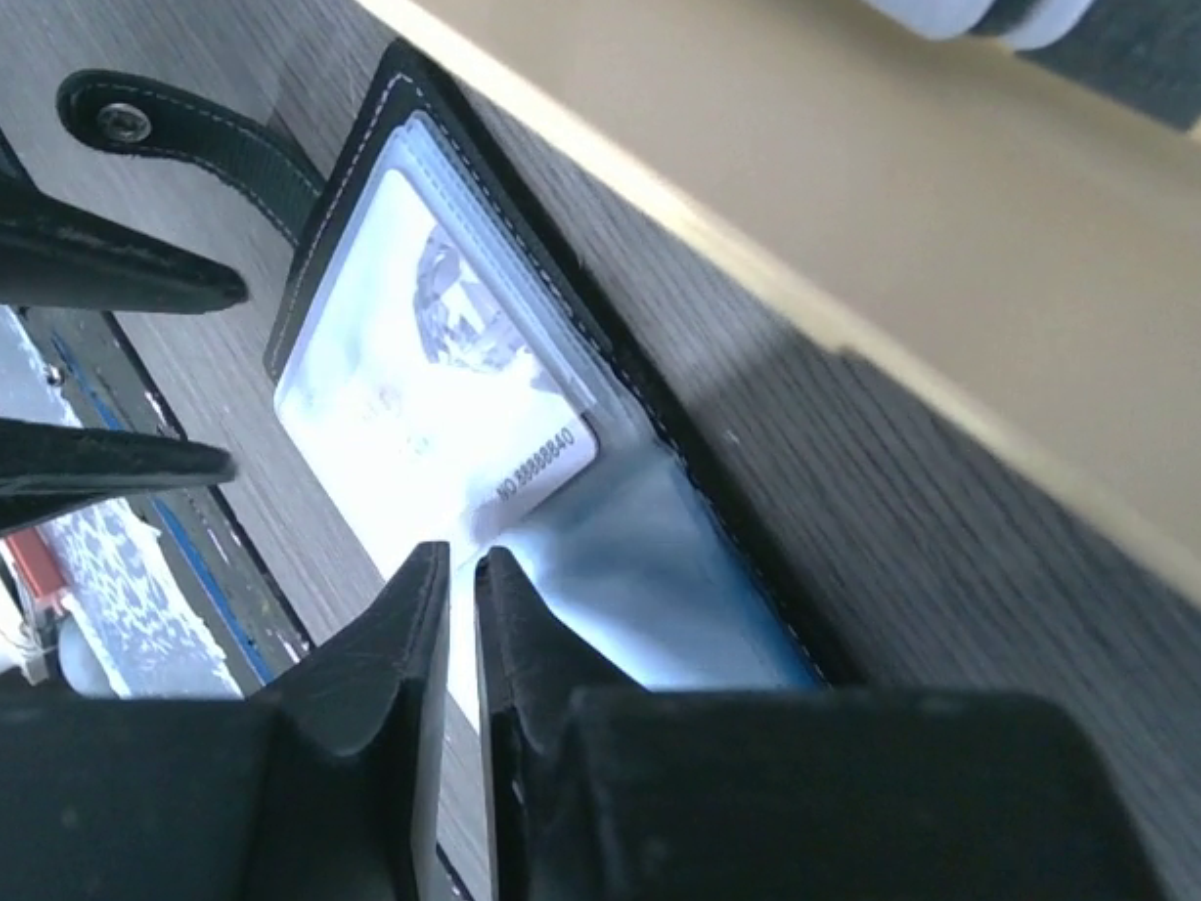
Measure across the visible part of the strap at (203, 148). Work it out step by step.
Physical size ≈ 5.0 cm
Endpoints: (65, 82), (315, 202)
Apparent size = √((315 − 65)² + (202 − 82)²) = 277 px
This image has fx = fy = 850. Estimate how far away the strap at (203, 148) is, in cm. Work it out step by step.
Depth = focal length × physical size ÷ apparent size = 850 × 5.0 ÷ 277 = 15.3 cm
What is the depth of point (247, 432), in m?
0.250
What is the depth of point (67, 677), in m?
0.939
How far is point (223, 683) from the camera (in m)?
0.397
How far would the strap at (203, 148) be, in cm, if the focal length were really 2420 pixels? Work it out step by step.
Depth = focal length × physical size ÷ apparent size = 2420 × 5.0 ÷ 277 = 43.7 cm
